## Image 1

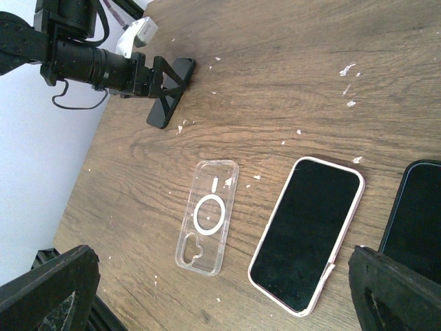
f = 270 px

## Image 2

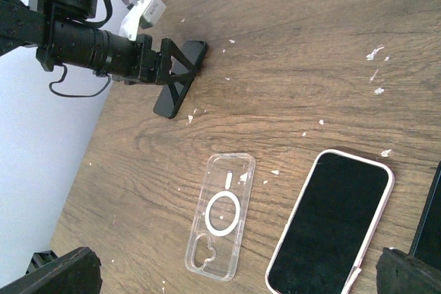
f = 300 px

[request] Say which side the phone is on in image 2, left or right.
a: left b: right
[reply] b
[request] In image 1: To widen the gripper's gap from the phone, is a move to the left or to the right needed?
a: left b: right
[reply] a
